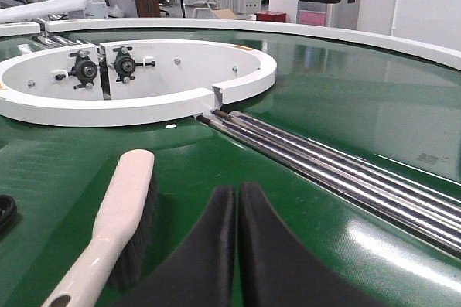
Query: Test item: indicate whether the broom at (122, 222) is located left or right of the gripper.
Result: left
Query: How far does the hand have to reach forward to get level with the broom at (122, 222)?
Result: 154 millimetres
